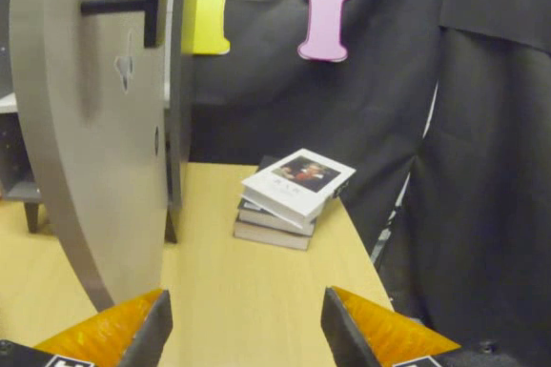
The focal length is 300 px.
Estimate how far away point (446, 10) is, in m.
0.663
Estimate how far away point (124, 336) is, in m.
0.100
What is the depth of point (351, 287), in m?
0.514
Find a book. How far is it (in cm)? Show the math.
Location: (248, 231)
Edge pixels: (234, 228), (308, 243)
Apparent span = sqrt((308 - 234)^2 + (243 - 228)^2) = 76 px
Actual span: about 15.5 cm
Distance from the camera = focal length * actual span / apparent span = 300 * 15.5 / 76 = 61.2 cm
